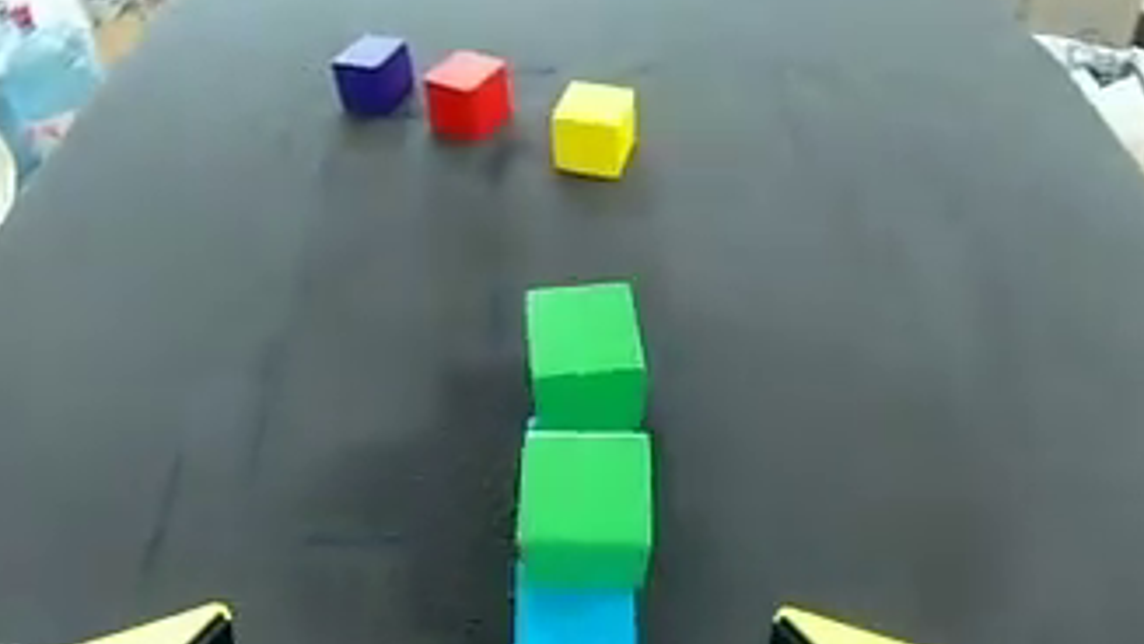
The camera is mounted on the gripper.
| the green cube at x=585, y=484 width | 1.2 inches. |
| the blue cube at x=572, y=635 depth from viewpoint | 6.9 inches. |
